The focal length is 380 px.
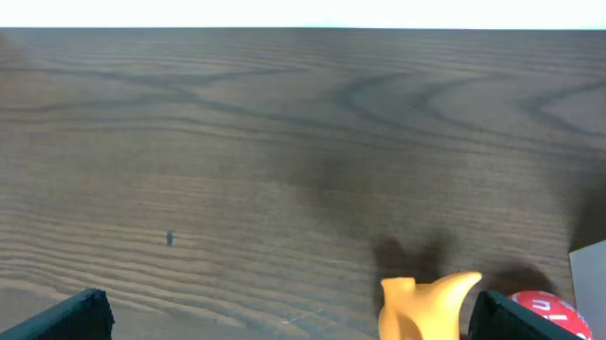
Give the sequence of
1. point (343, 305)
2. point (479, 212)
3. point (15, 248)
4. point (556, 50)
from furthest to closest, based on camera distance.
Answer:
1. point (556, 50)
2. point (15, 248)
3. point (479, 212)
4. point (343, 305)

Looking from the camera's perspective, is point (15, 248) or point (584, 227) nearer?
point (584, 227)

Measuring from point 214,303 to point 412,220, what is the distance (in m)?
0.204

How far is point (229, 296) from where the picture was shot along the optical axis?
355mm

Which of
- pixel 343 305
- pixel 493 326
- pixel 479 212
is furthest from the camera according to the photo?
pixel 479 212

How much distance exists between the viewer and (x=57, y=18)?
0.511m

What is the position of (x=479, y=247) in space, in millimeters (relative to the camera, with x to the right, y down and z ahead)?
(160, 70, 352)

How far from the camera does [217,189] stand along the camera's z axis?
0.400 metres

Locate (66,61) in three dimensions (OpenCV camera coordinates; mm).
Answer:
(-322, -148, 499)

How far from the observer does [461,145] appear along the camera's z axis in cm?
39.4

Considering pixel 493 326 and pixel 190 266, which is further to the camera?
pixel 190 266

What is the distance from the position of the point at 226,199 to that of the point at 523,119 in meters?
0.316

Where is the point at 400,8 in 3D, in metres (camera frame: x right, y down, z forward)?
(0.109, -0.182, 0.436)

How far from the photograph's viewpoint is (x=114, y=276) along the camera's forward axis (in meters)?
0.373

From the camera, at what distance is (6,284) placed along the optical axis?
380mm

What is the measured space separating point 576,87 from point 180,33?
463 millimetres

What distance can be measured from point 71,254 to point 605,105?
22.44 inches

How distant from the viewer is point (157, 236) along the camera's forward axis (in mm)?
386

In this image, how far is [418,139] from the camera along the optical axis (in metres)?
0.401

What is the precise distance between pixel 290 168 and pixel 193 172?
0.352ft

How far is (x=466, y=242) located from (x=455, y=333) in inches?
4.00

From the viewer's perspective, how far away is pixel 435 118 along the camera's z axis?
1.341 ft

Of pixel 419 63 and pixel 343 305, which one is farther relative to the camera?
pixel 419 63
